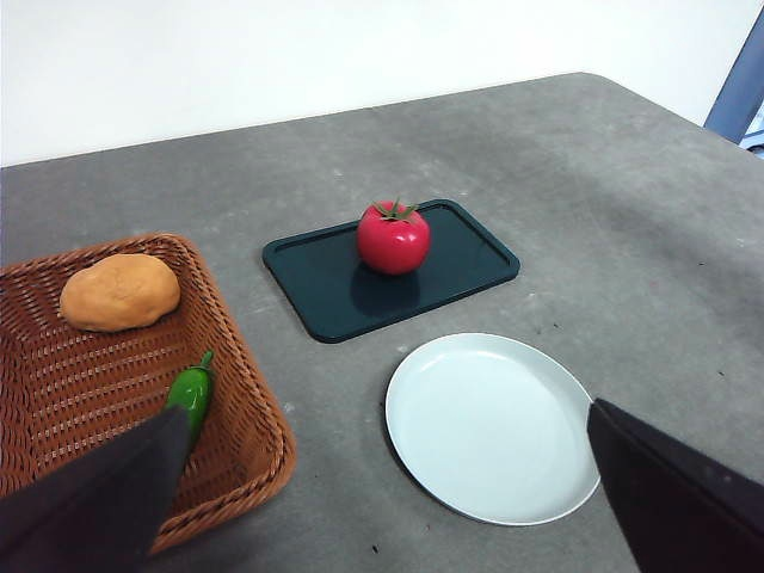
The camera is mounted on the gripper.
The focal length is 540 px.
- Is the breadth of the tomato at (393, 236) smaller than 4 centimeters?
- no
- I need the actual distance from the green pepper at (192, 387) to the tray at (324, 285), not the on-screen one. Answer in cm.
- 19.4 centimeters
